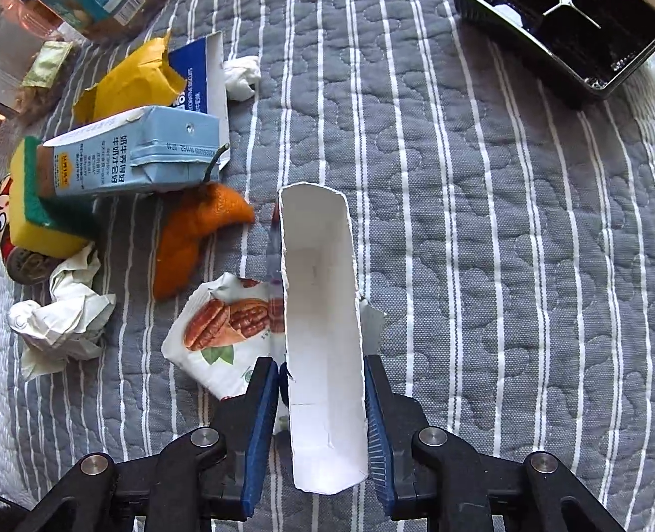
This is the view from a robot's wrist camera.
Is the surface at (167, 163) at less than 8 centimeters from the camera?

No.

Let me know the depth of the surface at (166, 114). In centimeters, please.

11.9 centimeters.

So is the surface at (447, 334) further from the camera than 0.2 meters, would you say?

No.

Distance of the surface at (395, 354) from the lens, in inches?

5.4 inches.

